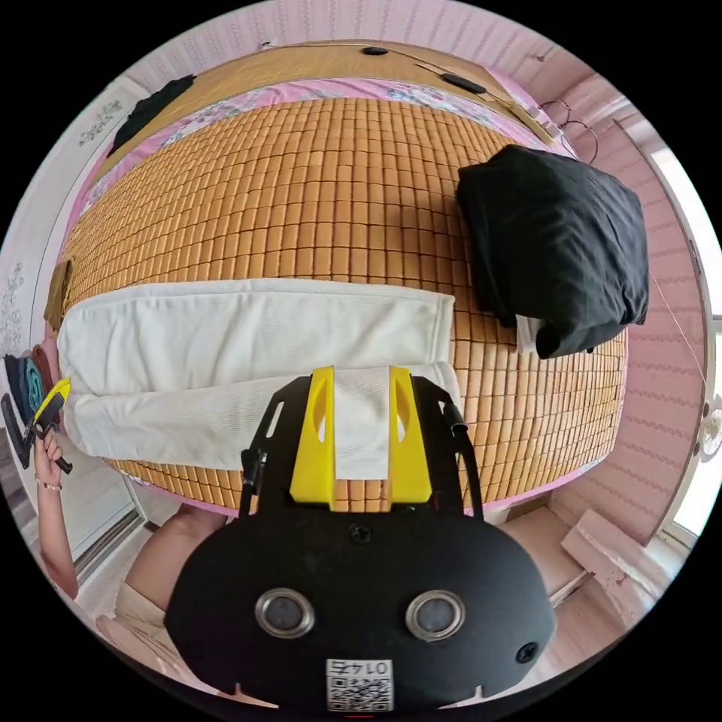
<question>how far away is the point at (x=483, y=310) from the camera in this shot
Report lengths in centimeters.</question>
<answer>It's roughly 26.1 centimeters from the lens.</answer>
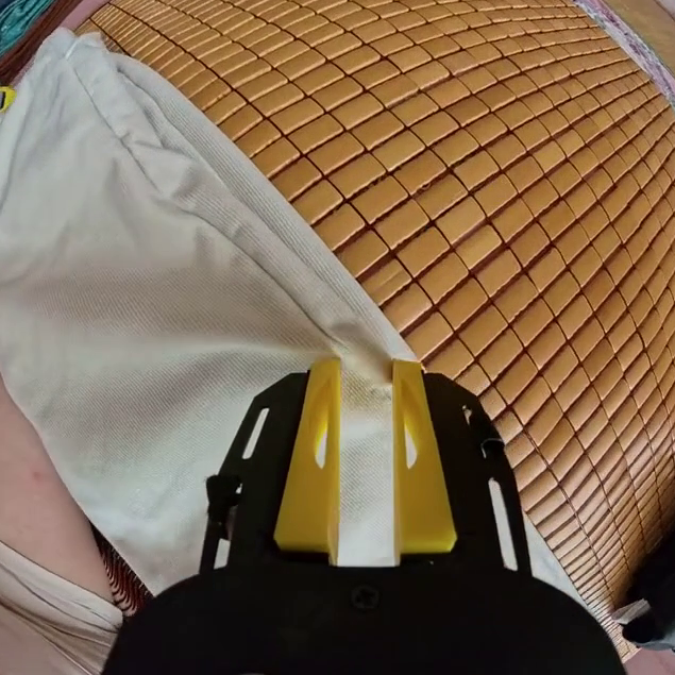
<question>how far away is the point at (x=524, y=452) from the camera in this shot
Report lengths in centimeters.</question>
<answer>It's roughly 18.1 centimeters from the lens.</answer>
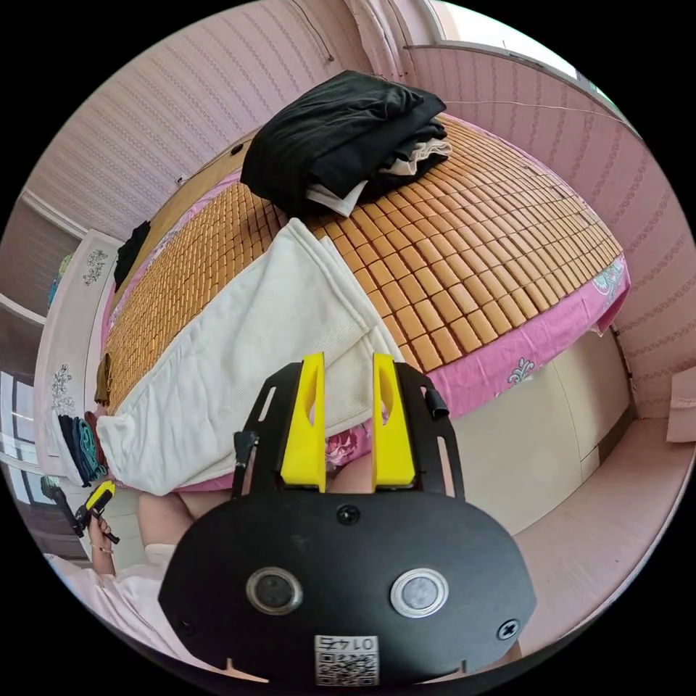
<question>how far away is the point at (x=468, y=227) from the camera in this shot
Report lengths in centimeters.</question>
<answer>It's roughly 23.6 centimeters from the lens.</answer>
